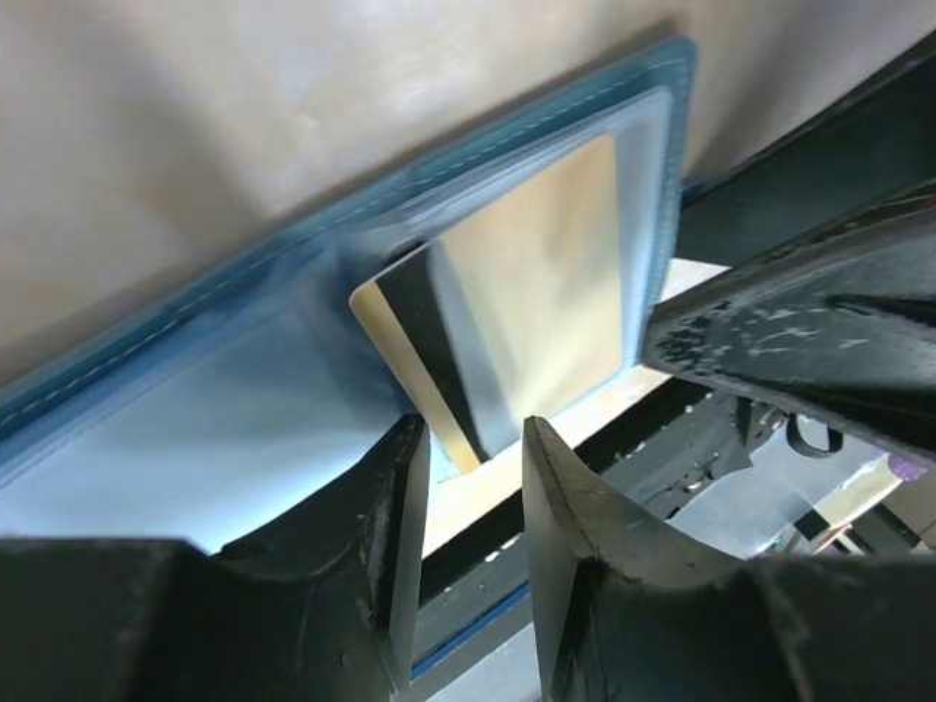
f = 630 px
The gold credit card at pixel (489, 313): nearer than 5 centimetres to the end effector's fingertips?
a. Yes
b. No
a
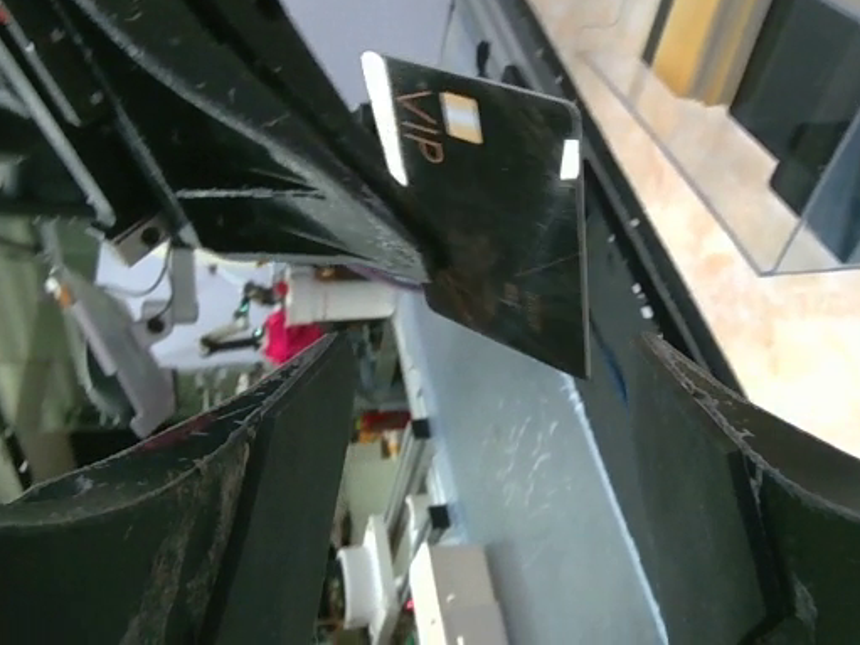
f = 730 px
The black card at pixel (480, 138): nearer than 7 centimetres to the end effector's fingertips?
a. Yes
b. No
a
